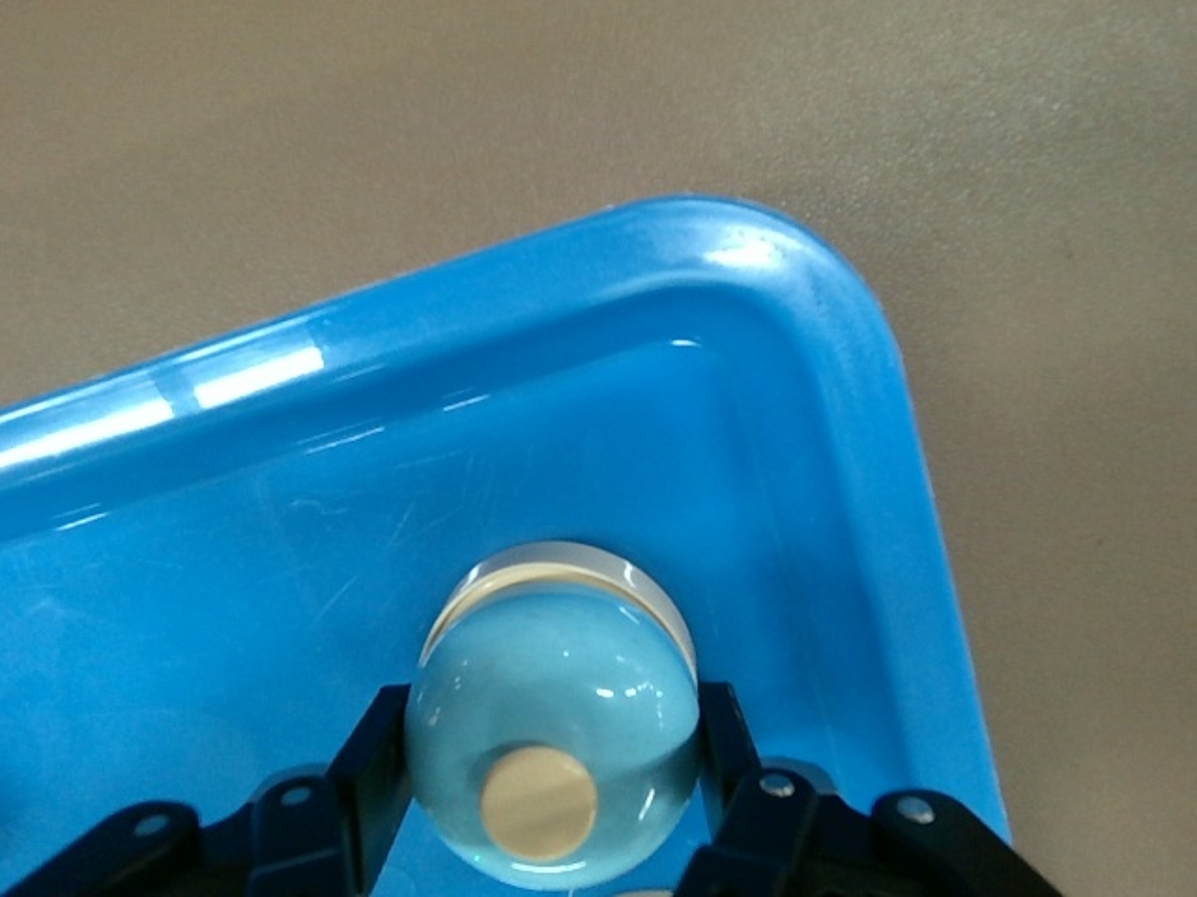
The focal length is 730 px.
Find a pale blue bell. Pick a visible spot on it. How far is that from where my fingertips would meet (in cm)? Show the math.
Where the fingertips would meet: pixel (555, 714), depth ≈ 16.4 cm
Pale blue bell: pixel (554, 739), depth ≈ 12.7 cm
Ahead = object depth - fingertip depth = 12.7 - 16.4 = -3.7 cm
Right of the fingertips ≈ 0.2 cm
Down from the fingertips ≈ -0.9 cm
Total distance = √(ahead² + right² + down²) = √((-3.7)² + 0.2² + (-0.9)²) = 3.8 cm
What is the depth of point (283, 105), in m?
0.14
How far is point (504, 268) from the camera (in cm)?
11.3
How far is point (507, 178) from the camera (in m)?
0.15
